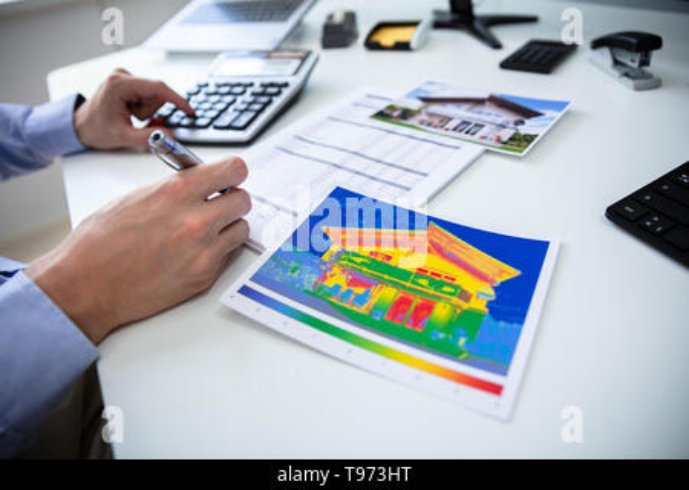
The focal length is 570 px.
Question: I want to know how far the silver pen at 173,152 is from the black stapler at 626,57.
a) 4.959 meters
b) 2.315 meters
c) 0.504 meters
d) 1.080 meters
Answer: c) 0.504 meters

Question: I want to know how far the surface at 225,141 is from the surface at 562,198.
a) 0.542 meters
b) 0.196 meters
c) 0.326 meters
d) 0.118 meters
Answer: c) 0.326 meters

Question: I want to know how far the surface at 542,333 is from the surface at 434,291.
a) 0.113 meters
b) 0.075 meters
c) 0.172 meters
d) 0.049 meters
Answer: b) 0.075 meters

Question: For this image, determine the depth of the silver pen at 173,152.
a) 0.266 meters
b) 0.695 meters
c) 1.124 meters
d) 0.430 meters
Answer: d) 0.430 meters

Question: I'd like the distance from the camera to the black stapler.
a) 0.138 meters
b) 0.381 meters
c) 0.230 meters
d) 0.632 meters
Answer: d) 0.632 meters

Question: Which is nearer to the camera, would you say: the surface at 562,198 or the surface at 434,291?
a) the surface at 562,198
b) the surface at 434,291
Answer: b) the surface at 434,291

